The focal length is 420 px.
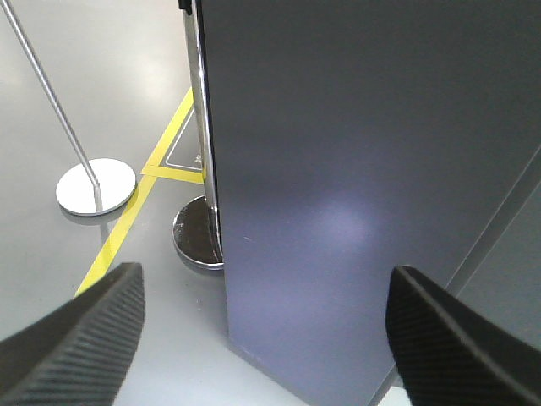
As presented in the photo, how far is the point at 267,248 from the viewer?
0.735 metres

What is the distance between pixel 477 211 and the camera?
16.34 inches

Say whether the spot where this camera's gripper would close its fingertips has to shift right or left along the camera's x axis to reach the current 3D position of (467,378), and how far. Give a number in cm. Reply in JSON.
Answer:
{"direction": "right", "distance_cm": 3.6}

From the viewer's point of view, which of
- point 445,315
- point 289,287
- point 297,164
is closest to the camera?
point 445,315

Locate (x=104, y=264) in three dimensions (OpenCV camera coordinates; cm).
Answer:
(-51.8, 23.4, 131.7)

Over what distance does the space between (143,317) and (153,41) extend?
238.2cm

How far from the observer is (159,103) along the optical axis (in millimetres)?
1889

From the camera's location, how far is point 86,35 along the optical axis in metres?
2.313

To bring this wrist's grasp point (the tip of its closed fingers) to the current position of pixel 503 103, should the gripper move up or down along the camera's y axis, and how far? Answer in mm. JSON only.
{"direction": "up", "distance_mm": 99}

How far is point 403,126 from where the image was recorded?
40.2 cm

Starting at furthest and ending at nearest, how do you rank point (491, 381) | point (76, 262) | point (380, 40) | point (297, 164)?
point (76, 262)
point (297, 164)
point (380, 40)
point (491, 381)

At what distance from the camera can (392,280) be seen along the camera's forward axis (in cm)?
11.4

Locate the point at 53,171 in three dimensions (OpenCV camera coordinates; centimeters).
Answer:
(-81.8, -7.0, 159.4)

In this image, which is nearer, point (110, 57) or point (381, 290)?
point (381, 290)

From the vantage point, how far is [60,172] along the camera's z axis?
1.590 m

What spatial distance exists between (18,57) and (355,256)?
87.49 inches

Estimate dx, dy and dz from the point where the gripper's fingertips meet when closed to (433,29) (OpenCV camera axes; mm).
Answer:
(130, -158, 215)

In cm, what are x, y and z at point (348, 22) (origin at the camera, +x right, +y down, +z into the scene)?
(8.0, -16.9, 42.2)

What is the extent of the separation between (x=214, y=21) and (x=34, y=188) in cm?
134.5

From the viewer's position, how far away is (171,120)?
5.924 feet

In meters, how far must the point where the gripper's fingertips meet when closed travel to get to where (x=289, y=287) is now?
0.674

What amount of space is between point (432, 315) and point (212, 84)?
46.8 centimetres

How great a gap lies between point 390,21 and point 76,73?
203.7 cm

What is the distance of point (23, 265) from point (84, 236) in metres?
0.192

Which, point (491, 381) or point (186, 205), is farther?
point (186, 205)

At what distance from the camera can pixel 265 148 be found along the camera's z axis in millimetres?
578
